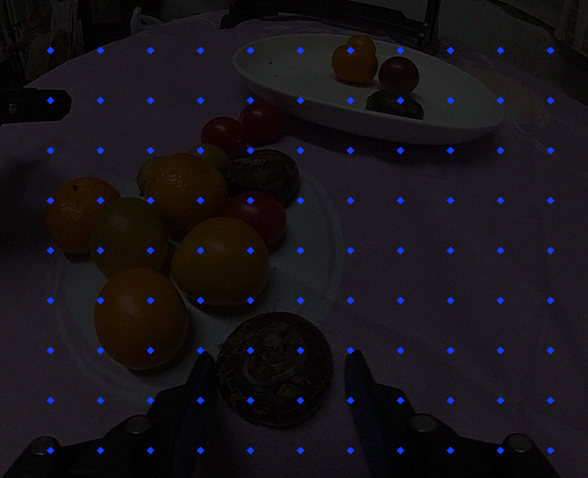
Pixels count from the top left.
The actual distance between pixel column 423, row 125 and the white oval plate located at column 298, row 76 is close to 169 millimeters.
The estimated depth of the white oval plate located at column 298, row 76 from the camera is 312 millimeters.
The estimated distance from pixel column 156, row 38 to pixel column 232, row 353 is 529 millimeters.
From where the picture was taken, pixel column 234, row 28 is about 476 millimeters away.
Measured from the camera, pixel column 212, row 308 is 142 millimeters away.
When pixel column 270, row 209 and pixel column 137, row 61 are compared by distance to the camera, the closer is pixel column 270, row 209.
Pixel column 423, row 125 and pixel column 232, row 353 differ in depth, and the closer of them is pixel column 232, row 353.
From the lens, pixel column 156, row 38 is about 439 millimeters away.
